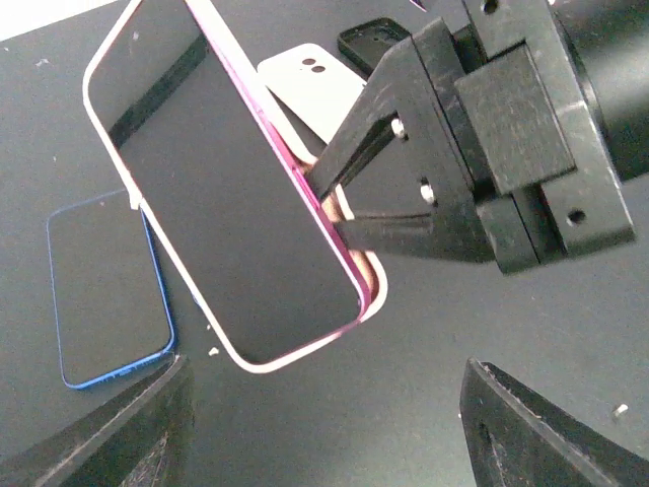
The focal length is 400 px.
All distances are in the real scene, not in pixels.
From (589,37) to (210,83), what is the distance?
117 mm

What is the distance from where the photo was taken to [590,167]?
78 mm

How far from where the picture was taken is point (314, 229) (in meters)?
0.143

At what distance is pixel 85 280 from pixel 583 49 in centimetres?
30.4

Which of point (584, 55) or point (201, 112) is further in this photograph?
point (201, 112)

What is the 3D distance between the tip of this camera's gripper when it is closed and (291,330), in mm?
64

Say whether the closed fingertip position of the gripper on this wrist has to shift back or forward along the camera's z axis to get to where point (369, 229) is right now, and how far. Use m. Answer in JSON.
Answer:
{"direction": "forward", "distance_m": 0.042}

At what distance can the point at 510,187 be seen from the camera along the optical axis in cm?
9.0

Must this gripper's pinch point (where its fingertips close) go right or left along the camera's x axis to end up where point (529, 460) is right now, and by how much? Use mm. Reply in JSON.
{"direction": "right", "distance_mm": 37}

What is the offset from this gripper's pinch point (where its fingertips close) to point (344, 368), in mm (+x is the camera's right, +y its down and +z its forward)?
(11, 45, 158)

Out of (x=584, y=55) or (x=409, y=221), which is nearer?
(x=584, y=55)

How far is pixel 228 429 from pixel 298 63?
1.173 ft

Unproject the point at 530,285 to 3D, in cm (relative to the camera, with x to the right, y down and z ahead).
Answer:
(14.7, 2.8, 28.4)

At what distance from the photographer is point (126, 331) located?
260 millimetres

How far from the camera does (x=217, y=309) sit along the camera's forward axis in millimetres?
170

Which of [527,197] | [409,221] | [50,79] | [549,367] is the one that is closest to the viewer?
[527,197]

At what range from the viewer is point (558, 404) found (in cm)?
24.1

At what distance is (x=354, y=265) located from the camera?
0.145m

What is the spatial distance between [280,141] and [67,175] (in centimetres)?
28.9

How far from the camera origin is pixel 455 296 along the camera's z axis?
0.280m

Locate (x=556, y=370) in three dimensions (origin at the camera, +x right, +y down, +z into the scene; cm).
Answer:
(14.7, 7.9, 25.2)

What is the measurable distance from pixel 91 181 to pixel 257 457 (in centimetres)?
26.4

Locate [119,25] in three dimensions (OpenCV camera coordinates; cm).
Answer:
(-8.3, -8.9, 15.8)

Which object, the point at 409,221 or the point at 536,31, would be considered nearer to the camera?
the point at 536,31

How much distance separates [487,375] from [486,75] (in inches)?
2.58

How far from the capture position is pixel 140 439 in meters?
0.078

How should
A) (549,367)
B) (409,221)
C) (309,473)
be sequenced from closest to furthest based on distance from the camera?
1. (409,221)
2. (309,473)
3. (549,367)
